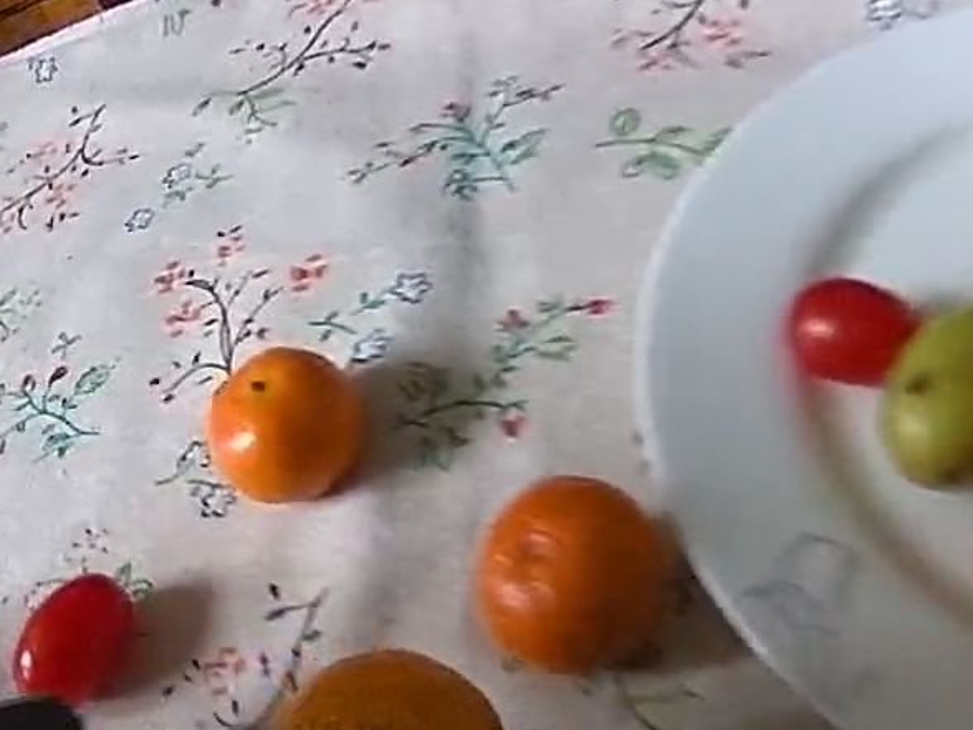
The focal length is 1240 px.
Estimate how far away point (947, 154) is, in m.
0.245
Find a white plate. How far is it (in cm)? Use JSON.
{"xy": [897, 166], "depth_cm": 24.7}
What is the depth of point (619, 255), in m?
0.270
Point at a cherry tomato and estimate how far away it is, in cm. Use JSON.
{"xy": [70, 651], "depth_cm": 24.1}
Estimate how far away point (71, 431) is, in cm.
30.1
